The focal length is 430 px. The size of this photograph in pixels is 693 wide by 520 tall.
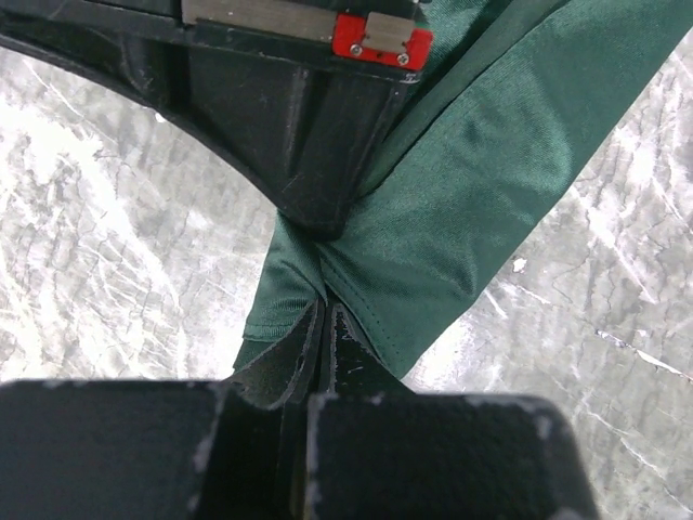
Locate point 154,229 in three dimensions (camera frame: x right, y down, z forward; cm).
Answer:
(-8.1, -1.4, 17.9)

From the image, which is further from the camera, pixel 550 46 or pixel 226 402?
pixel 550 46

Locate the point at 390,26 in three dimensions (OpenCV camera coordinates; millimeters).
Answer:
(9, -45, 80)

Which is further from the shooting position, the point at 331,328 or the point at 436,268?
the point at 436,268

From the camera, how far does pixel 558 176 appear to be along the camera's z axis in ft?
0.512

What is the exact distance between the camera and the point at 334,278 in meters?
0.153

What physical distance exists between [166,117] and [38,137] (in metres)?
0.106

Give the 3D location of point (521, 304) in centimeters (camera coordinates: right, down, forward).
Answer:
(7.5, 1.8, 17.9)

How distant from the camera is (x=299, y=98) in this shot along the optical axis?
11.6cm

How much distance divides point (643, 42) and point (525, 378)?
0.139 m

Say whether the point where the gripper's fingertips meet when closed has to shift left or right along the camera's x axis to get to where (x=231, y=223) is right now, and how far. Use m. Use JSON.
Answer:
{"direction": "left", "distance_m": 0.042}

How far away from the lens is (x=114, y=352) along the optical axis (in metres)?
0.185

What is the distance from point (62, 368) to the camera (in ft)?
0.611

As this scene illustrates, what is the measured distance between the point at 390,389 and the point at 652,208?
0.525 feet

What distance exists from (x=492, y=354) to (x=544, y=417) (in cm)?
15.9

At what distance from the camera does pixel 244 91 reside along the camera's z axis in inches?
4.53

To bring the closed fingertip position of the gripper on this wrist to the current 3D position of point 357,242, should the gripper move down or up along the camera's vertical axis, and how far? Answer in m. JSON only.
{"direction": "up", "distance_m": 0.025}

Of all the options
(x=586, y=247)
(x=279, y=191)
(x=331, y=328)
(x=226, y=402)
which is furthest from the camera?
(x=586, y=247)

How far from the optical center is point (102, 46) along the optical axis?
0.323ft

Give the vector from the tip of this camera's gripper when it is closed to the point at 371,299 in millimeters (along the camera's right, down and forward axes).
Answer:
(16, -4, 8)

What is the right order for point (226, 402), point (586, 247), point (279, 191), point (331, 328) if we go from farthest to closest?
point (586, 247) → point (279, 191) → point (331, 328) → point (226, 402)

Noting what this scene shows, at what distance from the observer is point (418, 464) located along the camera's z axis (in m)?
0.030

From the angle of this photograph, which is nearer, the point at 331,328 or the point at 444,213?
the point at 331,328

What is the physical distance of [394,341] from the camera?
0.527ft

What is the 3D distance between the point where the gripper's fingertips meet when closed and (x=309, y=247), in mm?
24

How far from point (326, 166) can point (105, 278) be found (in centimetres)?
11.5
